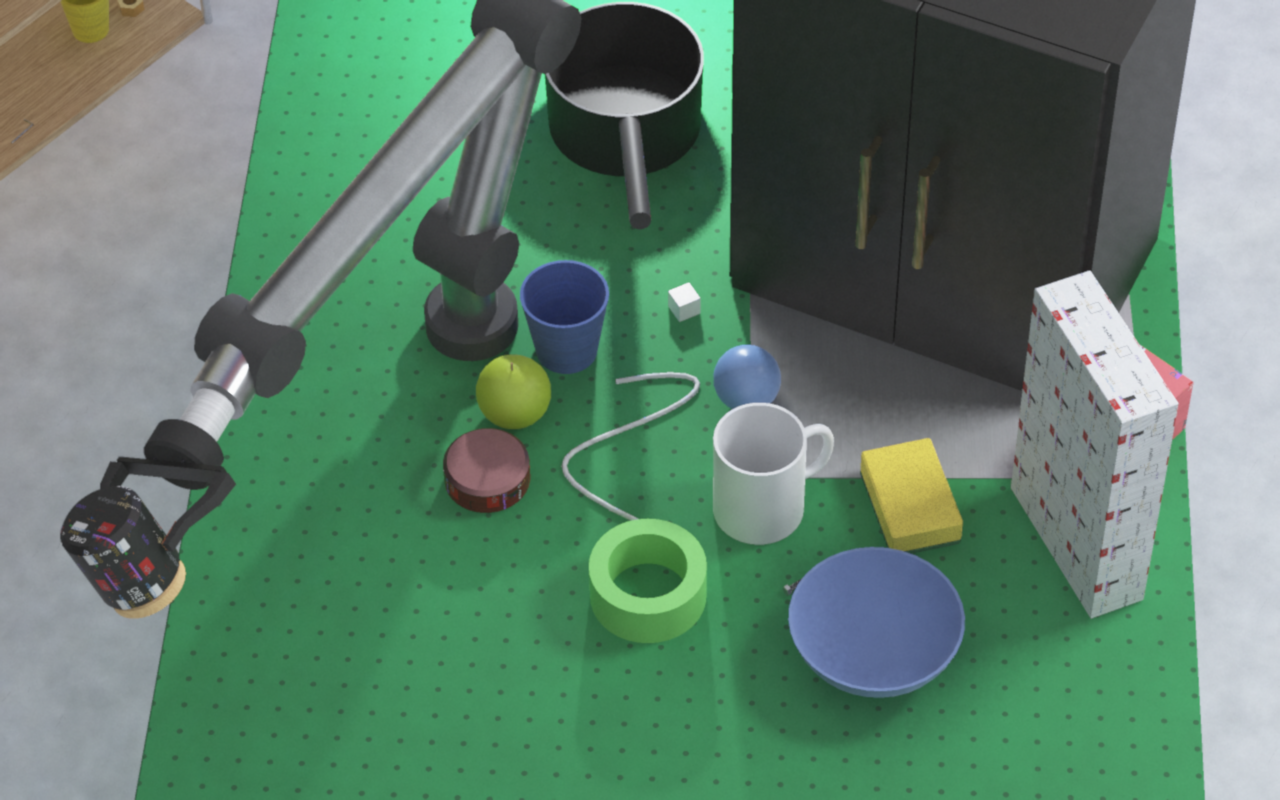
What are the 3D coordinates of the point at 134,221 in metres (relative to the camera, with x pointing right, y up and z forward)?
(-0.663, 0.234, 4.456)

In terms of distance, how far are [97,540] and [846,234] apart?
81.1 cm

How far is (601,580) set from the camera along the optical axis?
10.578 feet

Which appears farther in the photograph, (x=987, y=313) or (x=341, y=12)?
(x=341, y=12)

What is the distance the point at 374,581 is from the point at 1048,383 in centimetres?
67.7

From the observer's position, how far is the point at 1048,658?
10.566 ft

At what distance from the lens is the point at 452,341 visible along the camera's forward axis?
343.5 cm

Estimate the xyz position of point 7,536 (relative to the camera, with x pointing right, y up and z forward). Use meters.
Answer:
(-0.770, -0.166, 4.134)

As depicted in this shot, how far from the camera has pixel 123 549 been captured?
306.5cm

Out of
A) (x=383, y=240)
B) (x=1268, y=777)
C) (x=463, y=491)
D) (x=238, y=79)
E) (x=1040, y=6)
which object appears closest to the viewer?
(x=1040, y=6)

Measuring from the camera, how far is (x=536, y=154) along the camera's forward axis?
3.639 meters

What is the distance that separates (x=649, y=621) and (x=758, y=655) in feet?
0.361

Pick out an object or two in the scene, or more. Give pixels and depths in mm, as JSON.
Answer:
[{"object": "mug", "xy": [762, 471], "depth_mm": 3355}, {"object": "block", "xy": [684, 302], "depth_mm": 3473}]

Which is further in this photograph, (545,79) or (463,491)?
(545,79)

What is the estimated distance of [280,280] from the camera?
10.614ft

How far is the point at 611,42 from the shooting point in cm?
368.8

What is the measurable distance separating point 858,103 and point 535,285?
41.0 cm

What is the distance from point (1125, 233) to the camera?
336.2 centimetres
